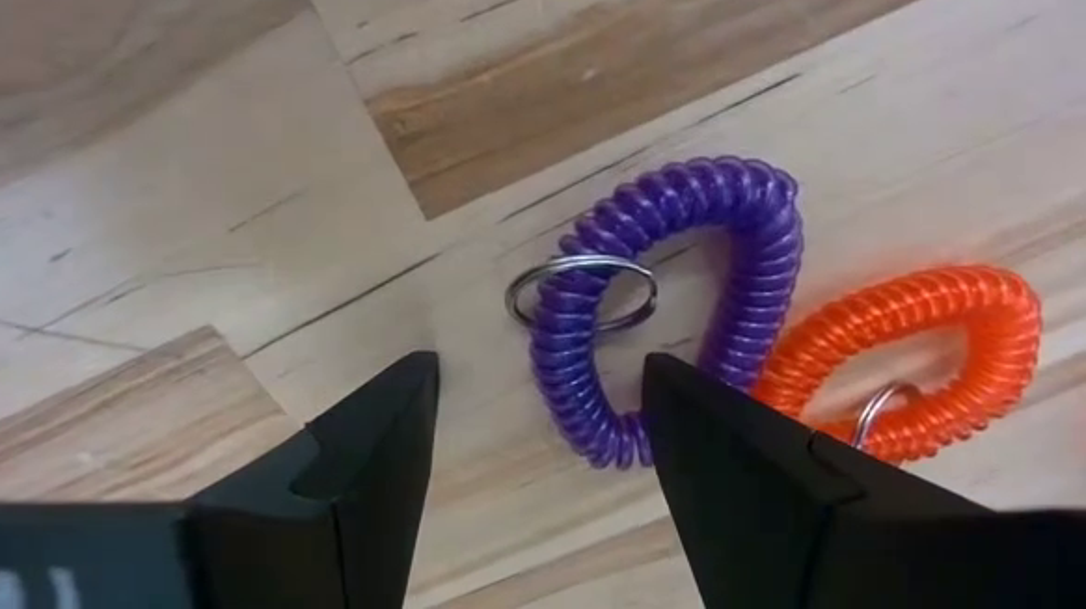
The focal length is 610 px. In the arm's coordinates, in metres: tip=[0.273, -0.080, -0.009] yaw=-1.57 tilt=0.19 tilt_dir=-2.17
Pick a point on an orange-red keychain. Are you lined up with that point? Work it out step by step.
Orange-red keychain: pixel (909, 358)
Spot straight below the gripper: (550, 385)
Gap right in the image ≈ 0.068 m
Gap up in the image ≈ 0.002 m
Image right, in the arm's axes = (cos(yaw), sin(yaw)) = (cos(-1.57), sin(-1.57)) = (0.001, -1.000)
Image up, in the arm's axes = (-sin(yaw), cos(yaw)) = (1.000, 0.001)
Move = gap right · image right + gap up · image up = 0.068 · (0.001, -1.000) + 0.002 · (1.000, 0.001) = (0.002, -0.068) m
Goal = tip + move = (0.273, -0.080) + (0.002, -0.068) = (0.275, -0.148) m
Length of the move = √(0.002² + (-0.068)²) = 0.068 m
Lined up (within 0.02 m)? 0.068 ≥ 0.02, so no
